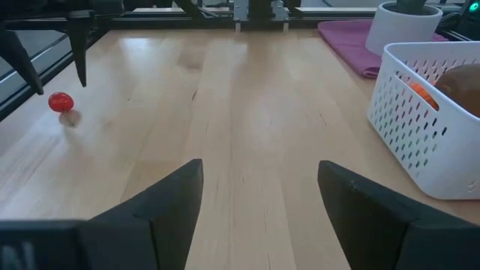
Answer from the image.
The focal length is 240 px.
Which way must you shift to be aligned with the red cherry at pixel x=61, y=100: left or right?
left
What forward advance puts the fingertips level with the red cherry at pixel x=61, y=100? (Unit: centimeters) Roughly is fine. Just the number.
20
